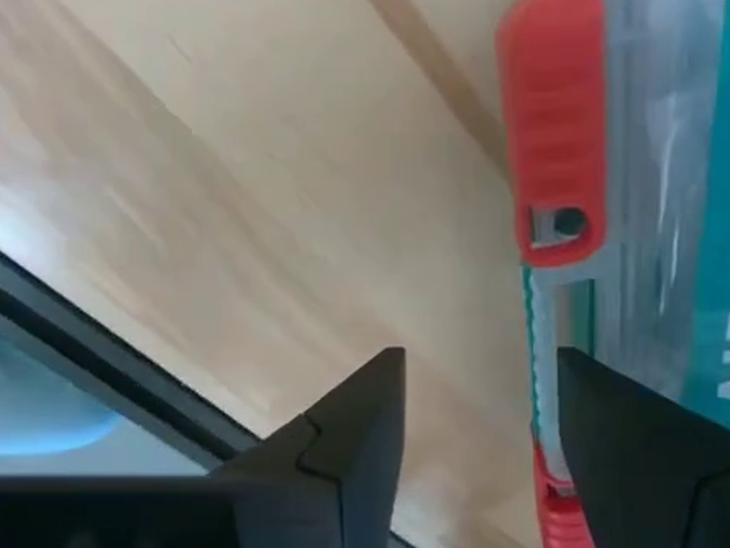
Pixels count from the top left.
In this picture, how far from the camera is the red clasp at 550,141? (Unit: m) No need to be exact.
I'd estimate 0.09 m.

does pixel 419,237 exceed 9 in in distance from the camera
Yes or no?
No.

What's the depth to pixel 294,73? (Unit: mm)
Approximately 119 mm.

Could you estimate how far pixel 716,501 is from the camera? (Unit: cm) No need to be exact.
I'd estimate 5 cm.

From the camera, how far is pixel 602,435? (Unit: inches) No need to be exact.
Around 3 in.

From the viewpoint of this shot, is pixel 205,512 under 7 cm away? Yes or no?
Yes.

